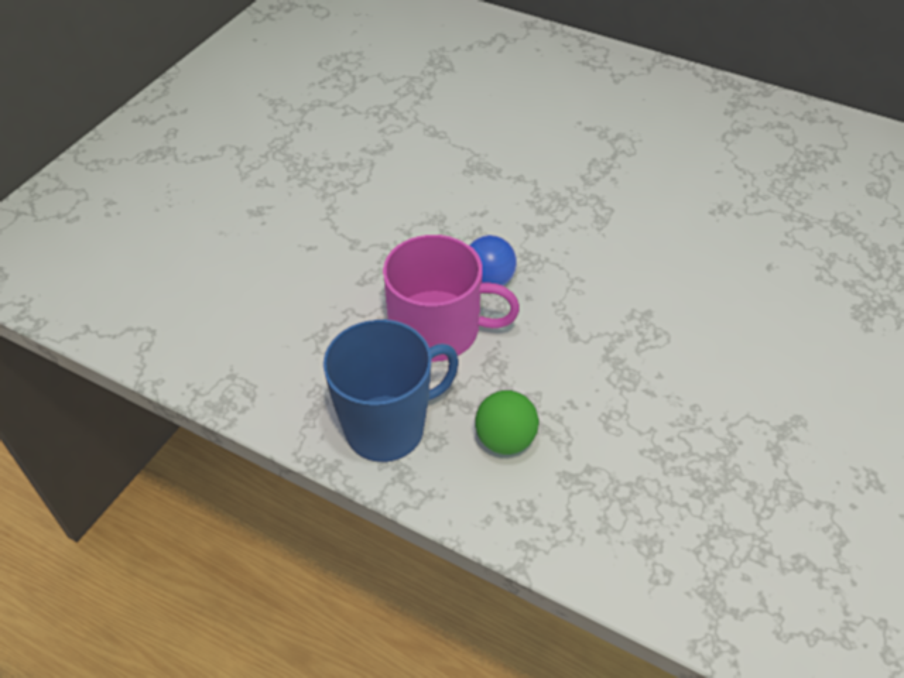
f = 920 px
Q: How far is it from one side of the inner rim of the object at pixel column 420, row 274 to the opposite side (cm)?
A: 8.8 centimeters
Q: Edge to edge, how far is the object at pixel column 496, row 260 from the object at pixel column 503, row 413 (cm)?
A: 14.6 centimeters
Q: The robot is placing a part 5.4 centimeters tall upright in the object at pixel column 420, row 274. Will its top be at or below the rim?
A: yes
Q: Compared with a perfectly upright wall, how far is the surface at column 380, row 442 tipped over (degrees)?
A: 6 degrees
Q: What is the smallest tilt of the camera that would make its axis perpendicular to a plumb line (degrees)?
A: 50 degrees
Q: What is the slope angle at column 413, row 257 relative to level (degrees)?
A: 89 degrees
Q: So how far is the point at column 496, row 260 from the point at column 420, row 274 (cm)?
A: 8.0 centimeters
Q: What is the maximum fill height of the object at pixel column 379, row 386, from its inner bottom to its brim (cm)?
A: 10.1 centimeters
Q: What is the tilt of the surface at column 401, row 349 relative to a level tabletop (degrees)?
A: 86 degrees
